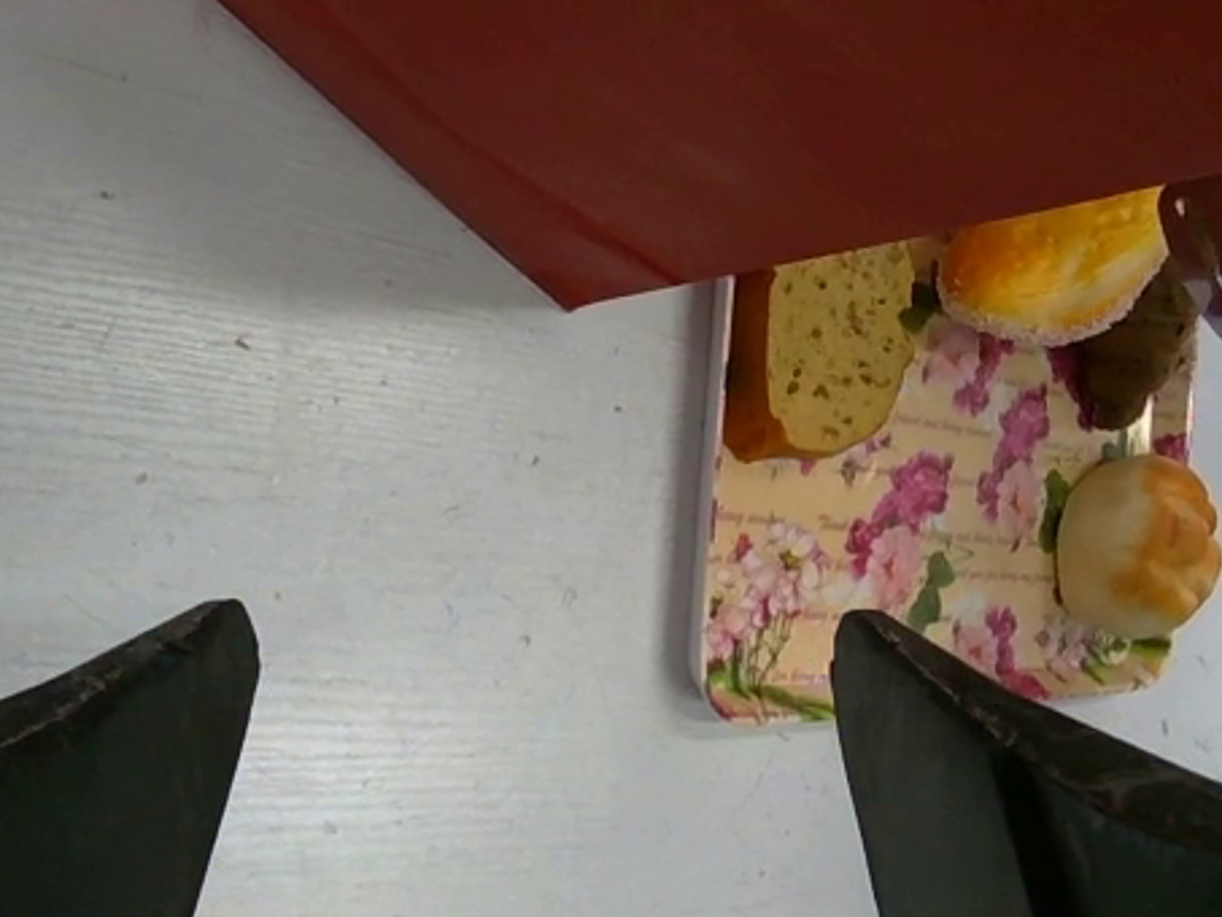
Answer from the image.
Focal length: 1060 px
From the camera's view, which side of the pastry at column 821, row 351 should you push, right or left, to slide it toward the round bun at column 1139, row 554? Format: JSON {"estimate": "left"}
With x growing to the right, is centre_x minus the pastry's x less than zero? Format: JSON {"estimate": "yes"}
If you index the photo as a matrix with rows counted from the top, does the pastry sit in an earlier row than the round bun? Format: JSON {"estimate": "yes"}
